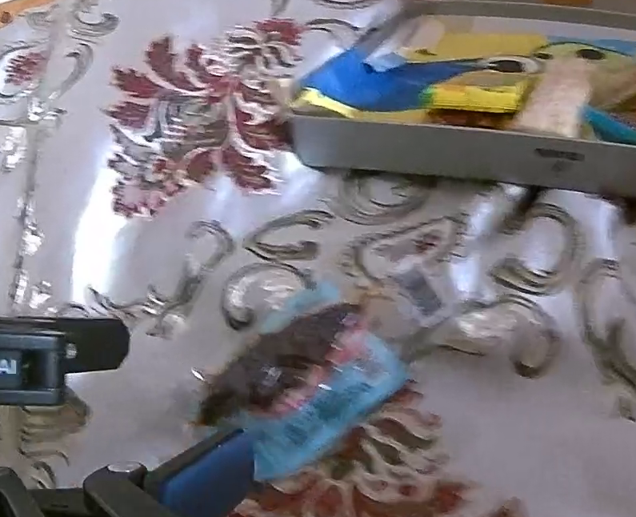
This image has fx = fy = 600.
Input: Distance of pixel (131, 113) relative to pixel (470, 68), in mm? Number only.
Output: 265
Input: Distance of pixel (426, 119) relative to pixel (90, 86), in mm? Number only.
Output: 238
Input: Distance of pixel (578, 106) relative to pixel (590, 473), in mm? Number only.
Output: 214
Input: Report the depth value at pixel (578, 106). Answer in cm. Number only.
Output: 31.8
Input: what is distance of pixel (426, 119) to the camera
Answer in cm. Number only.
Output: 35.5
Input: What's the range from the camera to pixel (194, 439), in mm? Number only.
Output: 251
